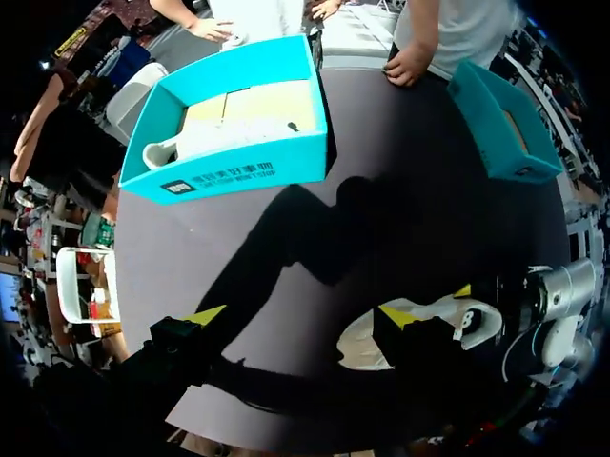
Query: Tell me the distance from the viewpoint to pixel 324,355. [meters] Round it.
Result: Around 0.31 m.
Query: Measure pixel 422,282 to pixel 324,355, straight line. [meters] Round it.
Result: Somewhere around 0.22 m.
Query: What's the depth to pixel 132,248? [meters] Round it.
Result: 0.38 m, roughly.
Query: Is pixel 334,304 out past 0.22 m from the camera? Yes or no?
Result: Yes.
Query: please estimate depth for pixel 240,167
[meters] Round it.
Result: 0.27 m.
